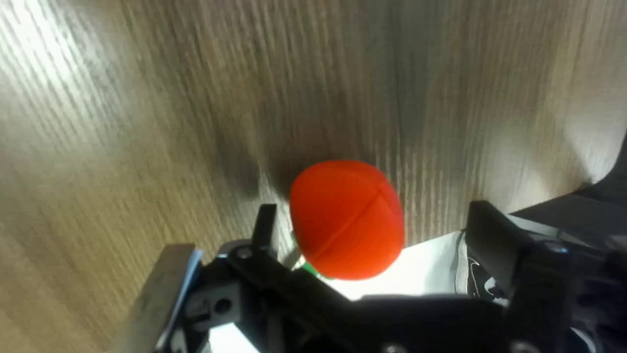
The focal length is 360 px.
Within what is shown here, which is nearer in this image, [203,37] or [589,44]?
[203,37]

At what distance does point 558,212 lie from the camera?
0.22 metres

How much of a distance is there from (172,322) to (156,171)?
0.08 metres

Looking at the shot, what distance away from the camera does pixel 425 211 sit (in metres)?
0.21

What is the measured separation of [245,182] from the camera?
0.17 m

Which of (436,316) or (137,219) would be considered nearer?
(436,316)

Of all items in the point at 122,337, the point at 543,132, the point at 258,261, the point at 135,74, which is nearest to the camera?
the point at 122,337

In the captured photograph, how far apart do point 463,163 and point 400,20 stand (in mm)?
88

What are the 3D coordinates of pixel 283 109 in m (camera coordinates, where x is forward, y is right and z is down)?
(0.153, -0.013, -0.029)

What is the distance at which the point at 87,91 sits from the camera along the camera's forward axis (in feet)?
0.42

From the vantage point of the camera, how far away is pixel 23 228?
14.7 centimetres

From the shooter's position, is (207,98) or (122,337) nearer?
(122,337)

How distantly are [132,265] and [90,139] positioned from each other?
0.07 meters

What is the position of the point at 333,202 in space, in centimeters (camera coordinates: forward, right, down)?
(14.2, 0.8, 1.0)

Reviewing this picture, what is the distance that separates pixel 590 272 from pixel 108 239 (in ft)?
0.59

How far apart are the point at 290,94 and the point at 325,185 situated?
0.04m

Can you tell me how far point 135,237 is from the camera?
0.536ft

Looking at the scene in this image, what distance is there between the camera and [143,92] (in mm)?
135

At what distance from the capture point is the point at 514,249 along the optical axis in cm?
11.8

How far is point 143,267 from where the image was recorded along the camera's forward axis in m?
0.17

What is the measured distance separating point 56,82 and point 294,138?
90 mm

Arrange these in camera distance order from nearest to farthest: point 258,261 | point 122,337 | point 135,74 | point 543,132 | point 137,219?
1. point 122,337
2. point 258,261
3. point 135,74
4. point 137,219
5. point 543,132

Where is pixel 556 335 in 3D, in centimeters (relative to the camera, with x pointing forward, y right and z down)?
(7.1, 4.8, 3.1)
